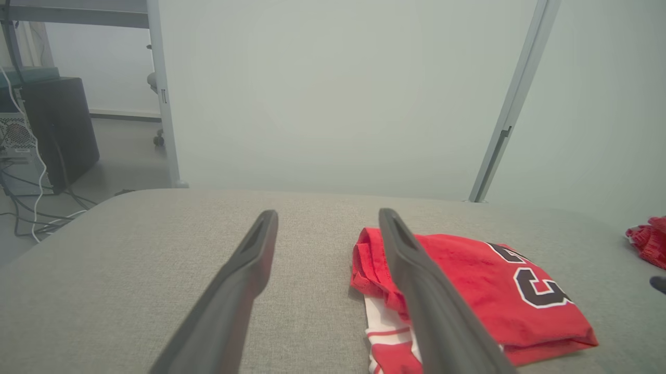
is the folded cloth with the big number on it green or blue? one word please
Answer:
red
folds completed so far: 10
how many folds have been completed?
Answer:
10 folds
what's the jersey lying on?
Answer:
it's lying on the grey-beige table.
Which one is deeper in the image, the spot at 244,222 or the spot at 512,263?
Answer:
The spot at 244,222
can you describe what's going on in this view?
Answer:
two dark gripper fingers reach out over a grey-beige table, with a crumpled red jersey lying to the right. pale partition panels stand behind the table, and on the left there's a dark box with some loose cables. another bit of red material pokes in at the right edge.
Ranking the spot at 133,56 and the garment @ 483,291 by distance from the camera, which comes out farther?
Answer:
The spot at 133,56
